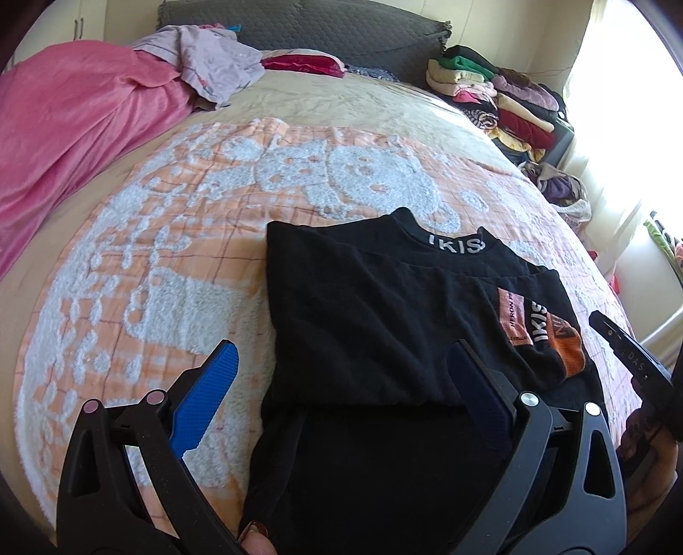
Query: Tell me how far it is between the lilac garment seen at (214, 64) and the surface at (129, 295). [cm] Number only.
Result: 76.5
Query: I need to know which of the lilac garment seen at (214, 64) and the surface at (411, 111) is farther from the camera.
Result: surface at (411, 111)
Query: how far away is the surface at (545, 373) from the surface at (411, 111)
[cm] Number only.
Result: 92.8
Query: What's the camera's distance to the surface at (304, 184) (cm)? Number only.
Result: 33.4
